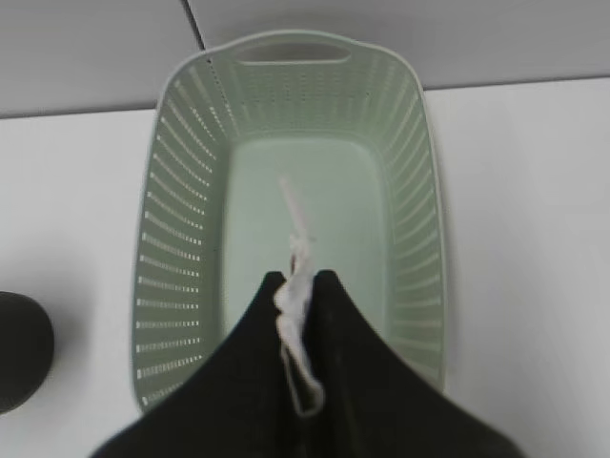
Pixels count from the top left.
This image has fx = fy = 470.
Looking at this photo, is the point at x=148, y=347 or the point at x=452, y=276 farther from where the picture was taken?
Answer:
The point at x=452, y=276
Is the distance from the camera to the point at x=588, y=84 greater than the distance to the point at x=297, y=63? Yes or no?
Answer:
Yes
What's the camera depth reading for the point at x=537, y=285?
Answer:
Approximately 12.3in
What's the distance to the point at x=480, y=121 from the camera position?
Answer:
Approximately 13.6in
